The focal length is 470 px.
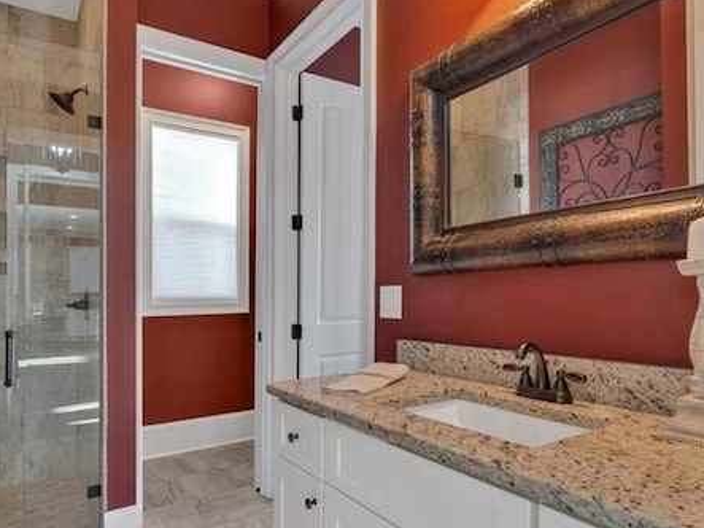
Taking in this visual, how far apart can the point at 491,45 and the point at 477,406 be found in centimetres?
105

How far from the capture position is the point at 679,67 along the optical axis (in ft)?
3.57

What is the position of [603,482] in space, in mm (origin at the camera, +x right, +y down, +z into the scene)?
(351, 308, 669)

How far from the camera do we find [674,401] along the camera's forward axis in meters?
1.02

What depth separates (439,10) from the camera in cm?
167

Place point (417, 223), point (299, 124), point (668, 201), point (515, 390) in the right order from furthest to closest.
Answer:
point (299, 124) → point (417, 223) → point (515, 390) → point (668, 201)

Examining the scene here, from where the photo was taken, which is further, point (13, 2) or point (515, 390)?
point (13, 2)

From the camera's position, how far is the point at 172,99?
332cm

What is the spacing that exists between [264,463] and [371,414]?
183 cm

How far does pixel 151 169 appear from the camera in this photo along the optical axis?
3.21 meters

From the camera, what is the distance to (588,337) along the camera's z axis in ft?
3.97

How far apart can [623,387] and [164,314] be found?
2908 millimetres

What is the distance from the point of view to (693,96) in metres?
1.07

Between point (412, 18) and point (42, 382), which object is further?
point (42, 382)

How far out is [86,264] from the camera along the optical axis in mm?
2188

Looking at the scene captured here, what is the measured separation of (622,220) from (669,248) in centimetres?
12

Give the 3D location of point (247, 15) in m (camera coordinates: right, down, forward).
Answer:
(-0.62, -1.45, 2.75)

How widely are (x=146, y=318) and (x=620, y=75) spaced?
9.90 ft

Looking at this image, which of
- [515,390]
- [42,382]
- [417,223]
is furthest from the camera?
[42,382]

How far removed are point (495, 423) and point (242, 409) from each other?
2.73 metres

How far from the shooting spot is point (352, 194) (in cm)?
282

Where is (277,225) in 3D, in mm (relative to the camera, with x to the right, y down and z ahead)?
(-435, -220, 2677)

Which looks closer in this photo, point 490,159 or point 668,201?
point 668,201
